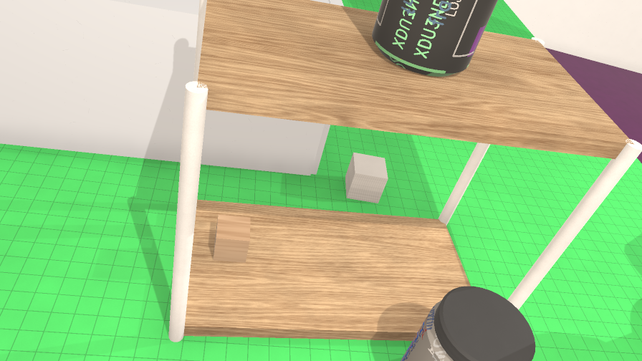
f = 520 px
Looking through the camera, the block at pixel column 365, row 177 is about 61.3 cm away.
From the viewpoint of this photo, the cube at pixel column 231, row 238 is 48.2 cm away.
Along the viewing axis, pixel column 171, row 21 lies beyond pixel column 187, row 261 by 12.5 cm.
